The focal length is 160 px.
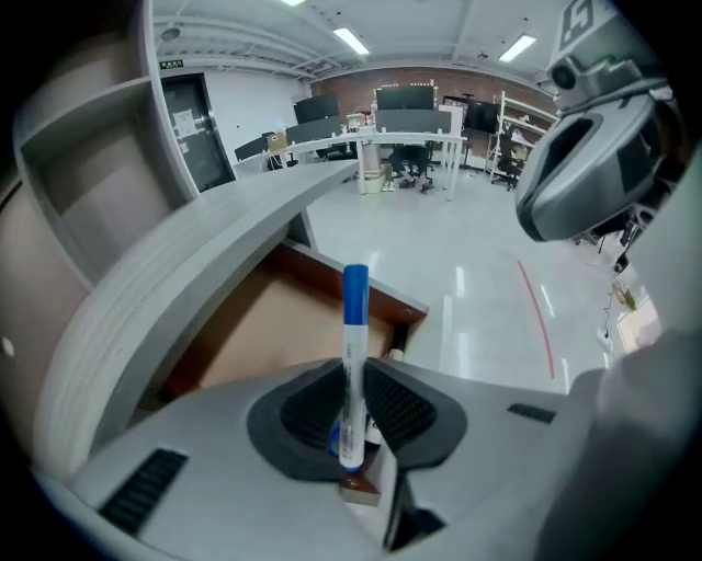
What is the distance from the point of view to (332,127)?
1353mm

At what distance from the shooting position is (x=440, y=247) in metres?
1.20

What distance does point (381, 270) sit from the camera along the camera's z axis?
1.12m

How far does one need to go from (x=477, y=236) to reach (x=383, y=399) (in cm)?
168.7

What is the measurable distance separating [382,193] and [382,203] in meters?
0.34

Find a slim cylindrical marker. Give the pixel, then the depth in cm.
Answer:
(353, 329), 10.6 cm

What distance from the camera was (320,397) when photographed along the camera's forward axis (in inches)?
3.09

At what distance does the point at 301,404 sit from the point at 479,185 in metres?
3.50

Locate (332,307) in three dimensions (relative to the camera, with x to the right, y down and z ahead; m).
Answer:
(-0.021, 0.035, 0.191)

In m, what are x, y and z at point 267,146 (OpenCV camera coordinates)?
(-1.012, -1.601, 1.552)

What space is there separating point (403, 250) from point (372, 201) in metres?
0.97

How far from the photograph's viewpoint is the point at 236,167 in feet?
5.76

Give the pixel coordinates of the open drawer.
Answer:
[263,329]

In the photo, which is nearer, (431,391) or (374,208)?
(431,391)

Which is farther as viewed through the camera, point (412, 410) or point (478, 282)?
point (478, 282)

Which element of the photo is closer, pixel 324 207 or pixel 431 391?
pixel 431 391

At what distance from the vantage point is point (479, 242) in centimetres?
118.5

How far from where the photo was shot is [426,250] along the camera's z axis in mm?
1196

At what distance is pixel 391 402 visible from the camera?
7.8cm
